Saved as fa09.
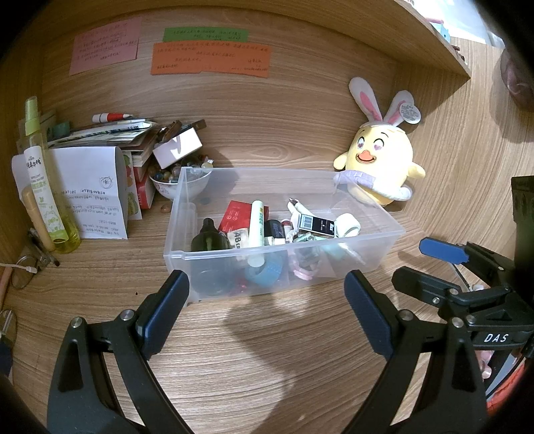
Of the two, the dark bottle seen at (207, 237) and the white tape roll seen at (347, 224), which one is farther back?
the white tape roll
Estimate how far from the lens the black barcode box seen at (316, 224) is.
0.259 metres
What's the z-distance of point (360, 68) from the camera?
0.333 metres
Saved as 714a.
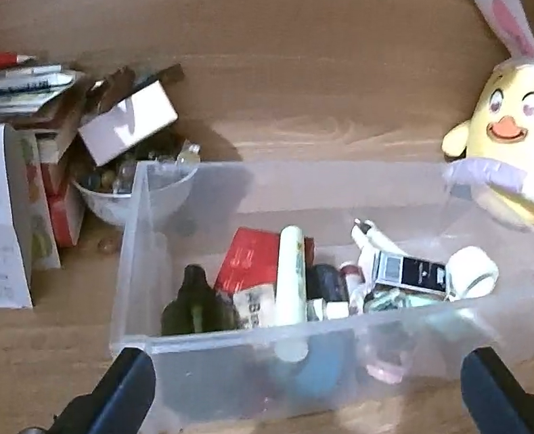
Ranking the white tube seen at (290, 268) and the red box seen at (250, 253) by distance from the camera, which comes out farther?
the red box
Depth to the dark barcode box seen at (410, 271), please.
0.253 metres
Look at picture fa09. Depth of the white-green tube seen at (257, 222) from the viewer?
0.226 metres
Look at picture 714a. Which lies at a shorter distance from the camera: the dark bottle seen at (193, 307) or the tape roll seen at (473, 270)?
the dark bottle
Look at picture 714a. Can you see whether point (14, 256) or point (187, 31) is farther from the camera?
point (187, 31)
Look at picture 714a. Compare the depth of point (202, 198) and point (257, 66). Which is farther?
point (257, 66)
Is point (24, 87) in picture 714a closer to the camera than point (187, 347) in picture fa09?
no
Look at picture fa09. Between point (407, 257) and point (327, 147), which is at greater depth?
point (327, 147)
